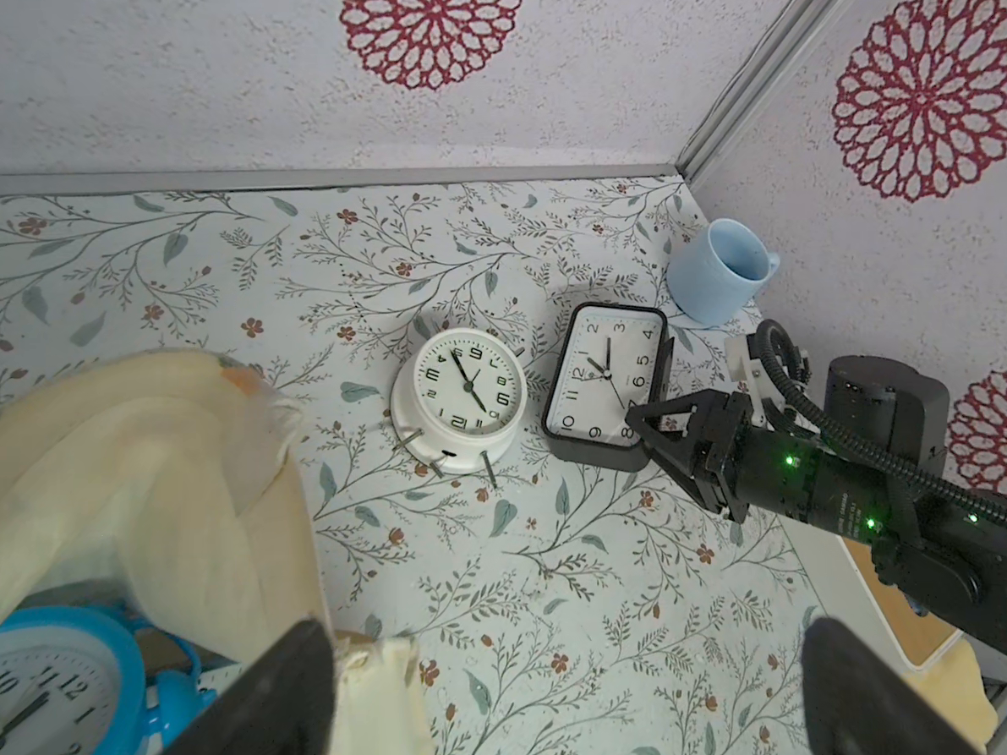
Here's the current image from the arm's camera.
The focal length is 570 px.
Prompt: Please determine how far apart the black clock at pixel (612, 371) and the blue twin-bell clock at pixel (26, 741) are. Roughly is fine. Tell me briefly.
Response: roughly 43 cm

Prompt: is the white rounded clock at pixel (460, 382) over 30 cm wide
Yes or no?
Response: no

